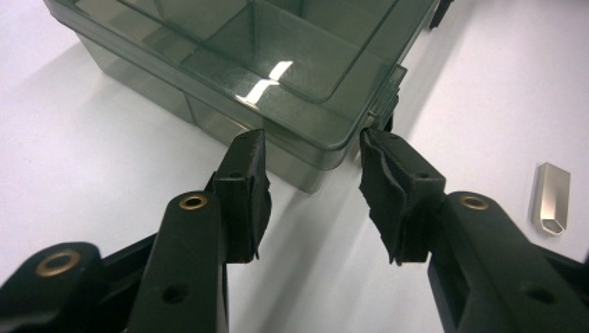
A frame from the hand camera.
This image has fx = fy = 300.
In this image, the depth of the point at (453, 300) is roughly 0.06 m.
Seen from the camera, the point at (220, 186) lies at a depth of 0.07 m.
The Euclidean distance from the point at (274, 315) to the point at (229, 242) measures 0.05 m.
